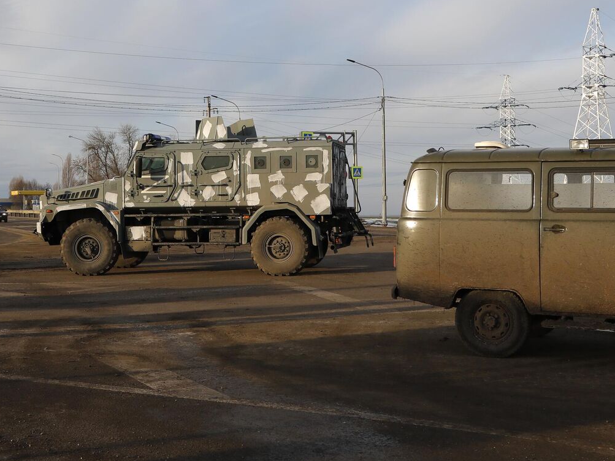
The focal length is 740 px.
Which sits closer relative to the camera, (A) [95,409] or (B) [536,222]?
(A) [95,409]

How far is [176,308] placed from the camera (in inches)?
452

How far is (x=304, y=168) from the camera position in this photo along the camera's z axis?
16140 mm

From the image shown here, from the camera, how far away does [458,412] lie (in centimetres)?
571

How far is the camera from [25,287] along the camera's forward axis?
14.4 metres

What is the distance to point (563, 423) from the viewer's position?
5.44m

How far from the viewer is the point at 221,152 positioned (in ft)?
54.1

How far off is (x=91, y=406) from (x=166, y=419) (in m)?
0.75

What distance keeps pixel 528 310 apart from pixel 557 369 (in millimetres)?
678

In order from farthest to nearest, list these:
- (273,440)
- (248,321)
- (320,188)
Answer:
(320,188) > (248,321) > (273,440)

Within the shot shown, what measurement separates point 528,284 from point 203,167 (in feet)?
33.7

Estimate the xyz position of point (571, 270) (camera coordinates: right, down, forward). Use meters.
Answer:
(2.64, 0.40, 7.37)

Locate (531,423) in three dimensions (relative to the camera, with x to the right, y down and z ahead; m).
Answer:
(1.64, 1.42, 5.41)

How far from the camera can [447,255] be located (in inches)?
310

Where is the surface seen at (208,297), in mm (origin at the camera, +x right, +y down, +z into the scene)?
(-1713, 1154, 12878)

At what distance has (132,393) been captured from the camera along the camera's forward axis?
6.27 meters

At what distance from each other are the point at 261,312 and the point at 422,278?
142 inches

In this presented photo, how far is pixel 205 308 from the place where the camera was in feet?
37.7

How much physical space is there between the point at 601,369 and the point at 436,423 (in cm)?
266

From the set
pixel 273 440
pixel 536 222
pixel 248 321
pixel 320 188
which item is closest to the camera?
pixel 273 440

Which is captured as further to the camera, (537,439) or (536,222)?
(536,222)

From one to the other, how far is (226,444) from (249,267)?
13595 millimetres
